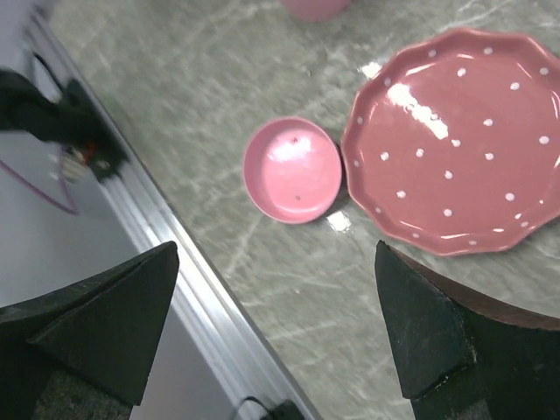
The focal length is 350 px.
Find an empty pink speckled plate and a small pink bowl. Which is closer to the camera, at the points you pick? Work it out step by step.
Empty pink speckled plate: at (458, 150), depth ≈ 30.7 cm
Small pink bowl: at (292, 168), depth ≈ 38.4 cm
Depths: 30.7 < 38.4
Answer: empty pink speckled plate
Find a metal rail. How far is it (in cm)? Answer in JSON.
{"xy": [210, 316], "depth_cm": 45.1}
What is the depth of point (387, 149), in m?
0.34
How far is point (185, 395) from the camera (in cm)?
46.9
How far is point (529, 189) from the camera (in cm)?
28.2
